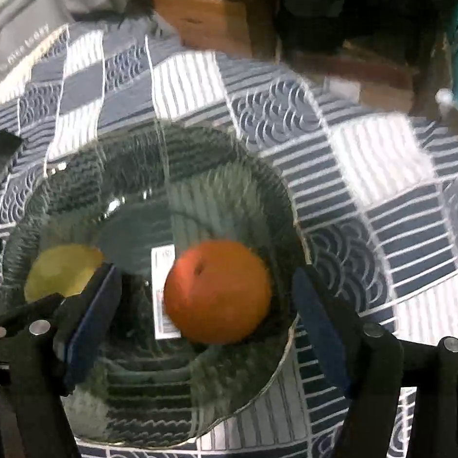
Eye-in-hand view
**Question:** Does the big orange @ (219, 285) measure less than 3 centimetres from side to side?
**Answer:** no

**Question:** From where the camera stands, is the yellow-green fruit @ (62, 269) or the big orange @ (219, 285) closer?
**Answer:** Of the two, the yellow-green fruit @ (62, 269) and the big orange @ (219, 285), the one nearest the camera is the big orange.

